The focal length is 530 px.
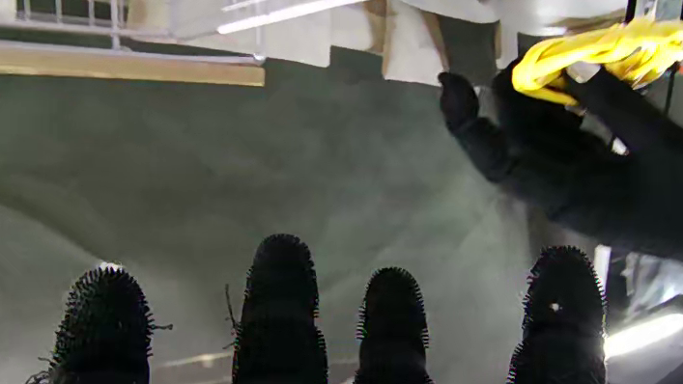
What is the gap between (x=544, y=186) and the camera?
0.264 metres

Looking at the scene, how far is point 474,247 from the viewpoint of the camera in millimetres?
1138

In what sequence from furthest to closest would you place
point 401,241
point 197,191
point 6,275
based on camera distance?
point 401,241
point 197,191
point 6,275

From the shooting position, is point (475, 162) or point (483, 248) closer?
point (475, 162)

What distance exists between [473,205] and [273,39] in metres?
0.571

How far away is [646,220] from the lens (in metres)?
0.250

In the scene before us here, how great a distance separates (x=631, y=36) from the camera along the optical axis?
0.206 m

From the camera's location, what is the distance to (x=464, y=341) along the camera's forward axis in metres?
1.143

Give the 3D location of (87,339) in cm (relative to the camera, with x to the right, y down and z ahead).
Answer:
(-4.5, 2.6, 10.0)

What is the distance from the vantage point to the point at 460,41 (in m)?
1.088

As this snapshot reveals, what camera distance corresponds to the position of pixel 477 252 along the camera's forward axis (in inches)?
45.27

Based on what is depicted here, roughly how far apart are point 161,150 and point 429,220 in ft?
1.748

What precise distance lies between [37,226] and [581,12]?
1.275m

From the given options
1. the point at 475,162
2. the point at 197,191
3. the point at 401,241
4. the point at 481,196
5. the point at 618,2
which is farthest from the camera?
the point at 618,2

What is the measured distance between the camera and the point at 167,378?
755mm

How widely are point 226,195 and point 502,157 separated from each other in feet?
1.852

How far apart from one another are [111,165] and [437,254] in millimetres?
632

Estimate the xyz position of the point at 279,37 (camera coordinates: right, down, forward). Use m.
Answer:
(-0.093, -0.237, 0.807)

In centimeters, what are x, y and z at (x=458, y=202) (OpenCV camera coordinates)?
(24.6, 2.1, 109.4)

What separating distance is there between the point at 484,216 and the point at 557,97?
3.081ft

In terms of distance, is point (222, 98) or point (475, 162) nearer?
point (475, 162)

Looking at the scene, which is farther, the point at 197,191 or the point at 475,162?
the point at 197,191

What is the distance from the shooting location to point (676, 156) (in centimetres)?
23.6
